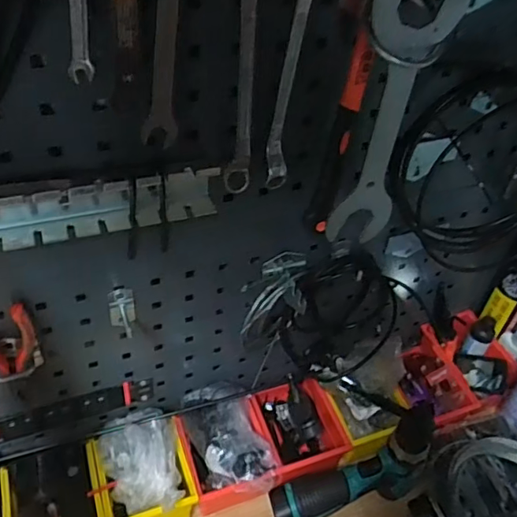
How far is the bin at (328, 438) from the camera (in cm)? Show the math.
Endpoints: (282, 384), (317, 471)
Real size ~ 13.0 cm
Apparent size = sqrt((317 - 282)**2 + (471 - 384)**2) = 94 px
Focal length ~ 540 px
Distance = focal length * real size / apparent size = 540 * 13.0 / 94 = 74.7 cm
